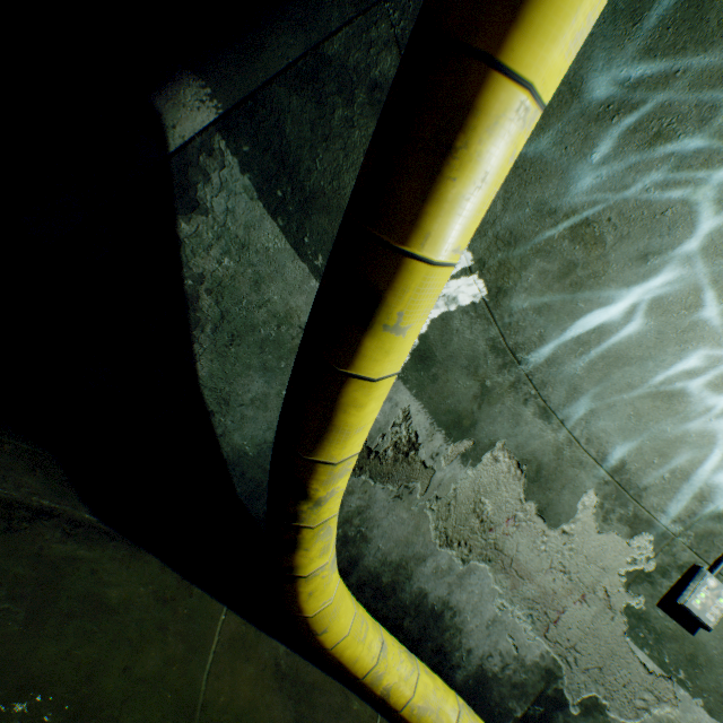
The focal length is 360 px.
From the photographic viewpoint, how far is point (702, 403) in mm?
3121

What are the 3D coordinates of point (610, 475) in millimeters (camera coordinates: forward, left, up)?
(3453, -2379, -1084)

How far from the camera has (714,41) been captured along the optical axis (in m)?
1.82

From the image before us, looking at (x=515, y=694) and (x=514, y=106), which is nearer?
(x=514, y=106)

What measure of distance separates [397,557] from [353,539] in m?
0.49

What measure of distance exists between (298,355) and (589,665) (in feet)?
13.0

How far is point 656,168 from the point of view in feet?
7.52

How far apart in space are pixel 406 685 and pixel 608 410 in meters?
2.88

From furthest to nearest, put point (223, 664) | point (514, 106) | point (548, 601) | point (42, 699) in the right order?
1. point (548, 601)
2. point (223, 664)
3. point (42, 699)
4. point (514, 106)

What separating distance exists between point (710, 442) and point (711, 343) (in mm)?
948

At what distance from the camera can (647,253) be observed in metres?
2.66

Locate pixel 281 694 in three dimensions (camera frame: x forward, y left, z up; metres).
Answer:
(2.36, 0.52, -2.17)

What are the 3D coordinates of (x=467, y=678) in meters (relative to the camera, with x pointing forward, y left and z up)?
(3.26, -0.95, -2.86)

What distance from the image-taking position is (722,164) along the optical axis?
7.18 ft

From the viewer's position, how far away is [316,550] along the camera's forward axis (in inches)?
79.5

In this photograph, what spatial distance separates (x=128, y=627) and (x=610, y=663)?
3.91m

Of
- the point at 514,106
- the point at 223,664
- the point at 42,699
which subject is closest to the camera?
the point at 514,106

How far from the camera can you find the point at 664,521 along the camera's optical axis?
3375mm

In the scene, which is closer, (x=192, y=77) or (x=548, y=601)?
(x=192, y=77)

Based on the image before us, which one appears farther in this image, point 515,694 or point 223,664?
point 515,694

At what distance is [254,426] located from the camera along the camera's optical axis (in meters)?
2.38

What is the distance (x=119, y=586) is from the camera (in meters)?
1.88

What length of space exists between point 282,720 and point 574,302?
3.60 meters
